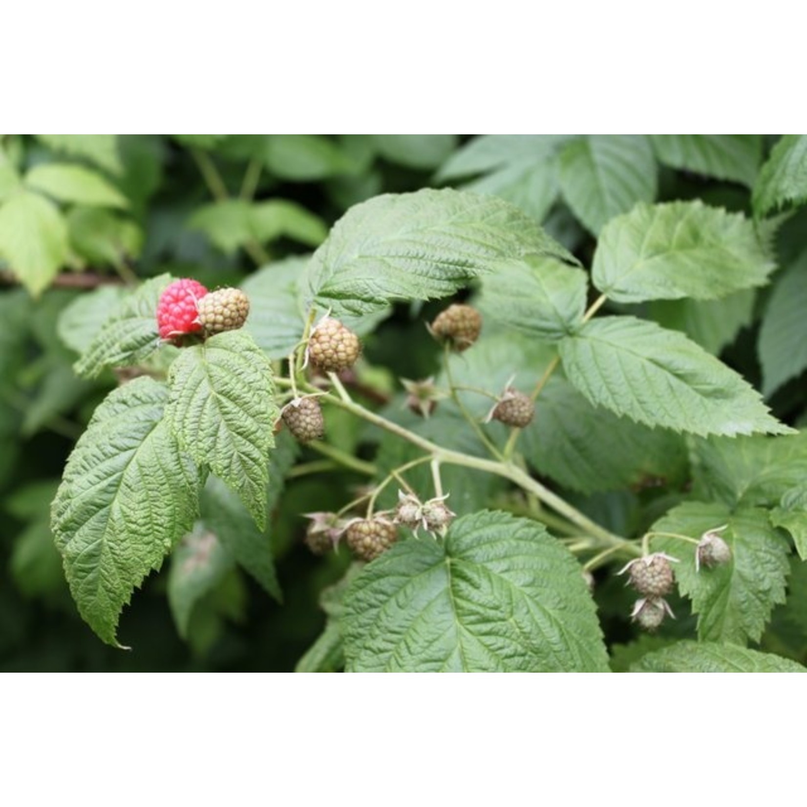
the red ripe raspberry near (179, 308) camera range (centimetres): 48.6
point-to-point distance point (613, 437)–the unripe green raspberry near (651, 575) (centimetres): 10.2
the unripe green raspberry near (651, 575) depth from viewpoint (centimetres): 49.1
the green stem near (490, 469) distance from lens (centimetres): 53.4
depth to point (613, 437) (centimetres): 58.5
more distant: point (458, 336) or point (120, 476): point (458, 336)
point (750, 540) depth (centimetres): 50.6
